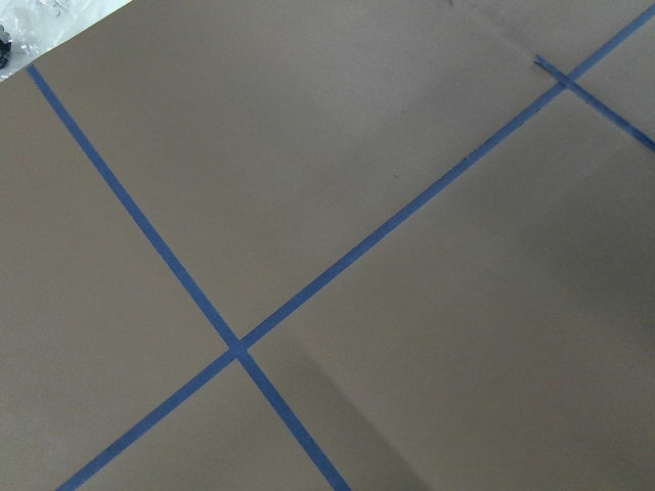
What depth does the camera see the spot at (x=112, y=440) at? (in cm) 37.5 cm
What depth does the camera see the spot at (x=636, y=147) at? (in cm) 43.8 cm
What depth does the camera see the spot at (x=626, y=272) at? (in cm) 39.8 cm
What depth does the camera see the spot at (x=131, y=390) at? (in cm) 38.8 cm
